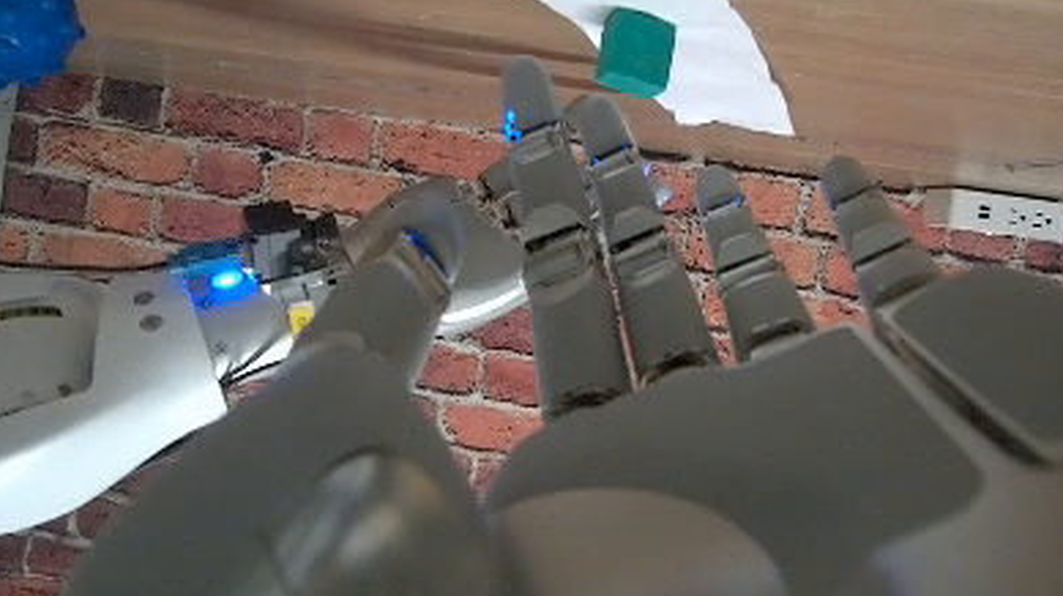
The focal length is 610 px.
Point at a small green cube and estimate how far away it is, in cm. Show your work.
Location: (635, 56)
Edges: (603, 46), (670, 59)
Size in pixels = sqrt((670 - 603)^2 + (59 - 46)^2) = 68 px
Actual size: about 2.8 cm
Distance from the camera = focal length * actual size / size in pixels = 610 * 2.8 / 68 = 25.1 cm
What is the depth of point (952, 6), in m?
0.200
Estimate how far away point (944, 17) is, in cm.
21.1
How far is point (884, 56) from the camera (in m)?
0.263
